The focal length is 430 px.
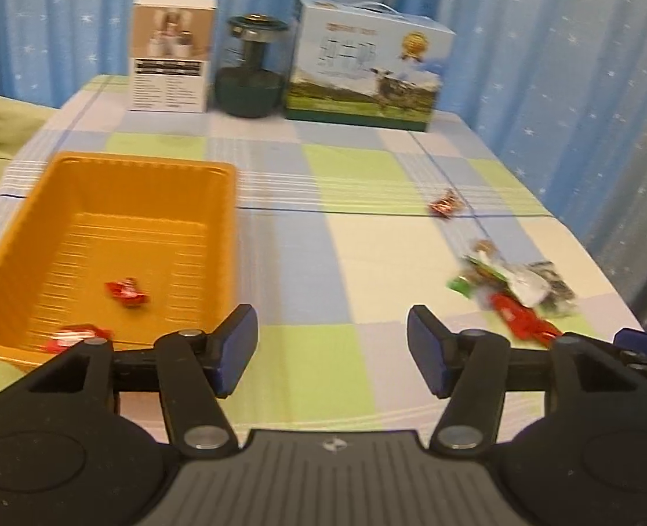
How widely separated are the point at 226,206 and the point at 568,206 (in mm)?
1120

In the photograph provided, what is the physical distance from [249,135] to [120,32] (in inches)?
24.48

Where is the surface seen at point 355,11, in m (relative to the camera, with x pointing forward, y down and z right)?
(0.621, -0.408, 0.051)

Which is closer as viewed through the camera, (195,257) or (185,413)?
(185,413)

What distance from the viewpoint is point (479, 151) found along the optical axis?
2.540 ft

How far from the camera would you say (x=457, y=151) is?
74.8 cm

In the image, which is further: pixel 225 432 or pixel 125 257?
pixel 125 257

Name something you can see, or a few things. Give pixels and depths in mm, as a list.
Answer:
- lone red candy (445, 206): 574 mm
- orange tray (224, 212): 401 mm
- milk carton box (368, 72): 687 mm
- white box (172, 61): 608 mm
- dark jar (252, 72): 671 mm

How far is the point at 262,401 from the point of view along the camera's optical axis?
331 mm

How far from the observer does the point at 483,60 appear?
2.826 feet

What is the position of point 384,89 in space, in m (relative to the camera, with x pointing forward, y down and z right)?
(0.711, -0.304, 0.107)

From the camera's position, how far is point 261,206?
0.52 m

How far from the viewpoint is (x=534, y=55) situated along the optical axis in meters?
0.83

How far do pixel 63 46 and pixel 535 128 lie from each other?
1.31 m

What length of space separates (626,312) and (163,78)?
779 millimetres

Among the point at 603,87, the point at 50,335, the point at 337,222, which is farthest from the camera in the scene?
the point at 603,87

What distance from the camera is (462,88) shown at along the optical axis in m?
0.92

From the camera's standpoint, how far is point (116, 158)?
0.42 m
